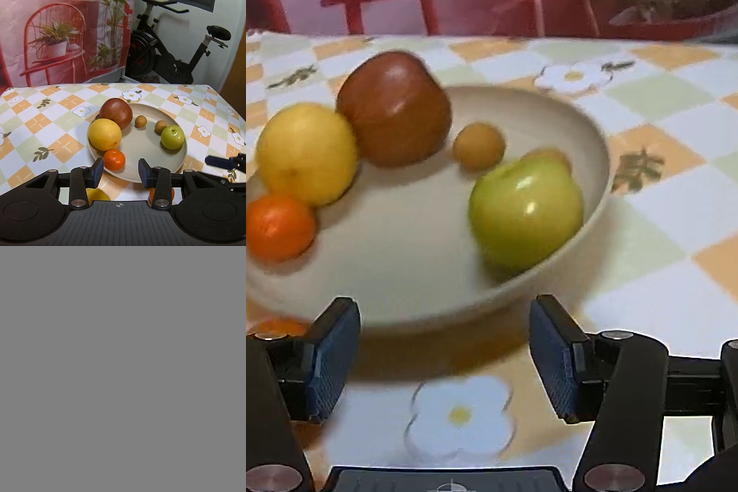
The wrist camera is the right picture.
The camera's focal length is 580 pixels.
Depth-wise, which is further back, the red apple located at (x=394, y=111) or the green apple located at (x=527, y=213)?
The red apple.
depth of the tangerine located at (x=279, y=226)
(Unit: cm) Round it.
About 27 centimeters.
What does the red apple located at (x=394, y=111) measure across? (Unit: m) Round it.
About 0.05 meters.
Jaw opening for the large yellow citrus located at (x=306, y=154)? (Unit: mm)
About 55 millimeters.
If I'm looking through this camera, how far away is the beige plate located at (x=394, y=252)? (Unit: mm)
About 271 millimeters.
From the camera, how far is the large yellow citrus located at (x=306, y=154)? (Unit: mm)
About 284 millimeters.
